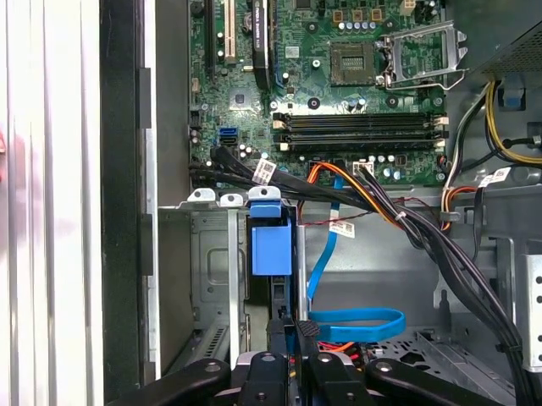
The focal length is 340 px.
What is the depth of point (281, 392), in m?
0.089
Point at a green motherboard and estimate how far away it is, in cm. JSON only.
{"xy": [326, 63], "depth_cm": 32.5}
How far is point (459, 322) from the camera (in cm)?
30.4
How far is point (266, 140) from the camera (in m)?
0.324
